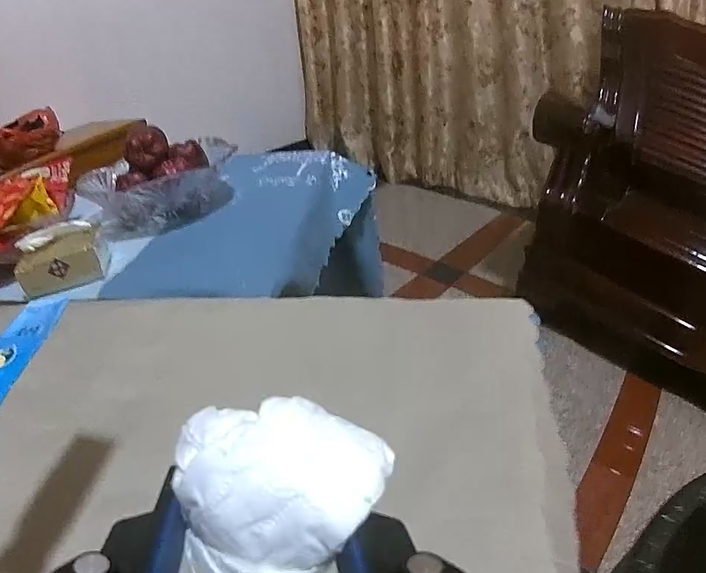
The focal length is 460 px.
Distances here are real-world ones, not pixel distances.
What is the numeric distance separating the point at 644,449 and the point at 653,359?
1.064ft

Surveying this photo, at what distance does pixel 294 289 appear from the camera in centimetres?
56.4

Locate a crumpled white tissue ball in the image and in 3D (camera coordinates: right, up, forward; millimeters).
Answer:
(283, 493), at (-13, -41, 84)

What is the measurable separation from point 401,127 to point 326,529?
225.6 centimetres

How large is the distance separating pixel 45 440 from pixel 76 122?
5.305 ft

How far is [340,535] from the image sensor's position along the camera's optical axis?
3.29 inches

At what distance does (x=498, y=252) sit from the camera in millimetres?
1620

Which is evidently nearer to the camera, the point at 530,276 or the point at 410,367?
the point at 410,367

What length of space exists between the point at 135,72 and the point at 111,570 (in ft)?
6.546

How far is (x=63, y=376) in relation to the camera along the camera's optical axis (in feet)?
1.205

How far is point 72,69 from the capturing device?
1381 millimetres

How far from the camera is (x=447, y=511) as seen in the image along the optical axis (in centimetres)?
25.6

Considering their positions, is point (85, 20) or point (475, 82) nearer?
point (85, 20)

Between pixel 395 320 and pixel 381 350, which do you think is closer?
pixel 381 350

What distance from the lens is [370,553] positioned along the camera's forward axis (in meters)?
0.077

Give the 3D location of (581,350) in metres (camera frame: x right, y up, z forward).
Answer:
(0.637, -0.146, 1.150)

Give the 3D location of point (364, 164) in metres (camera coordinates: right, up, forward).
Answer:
(0.078, 0.645, 2.376)

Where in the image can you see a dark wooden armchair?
[677,193]

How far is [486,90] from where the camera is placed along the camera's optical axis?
72.71 inches
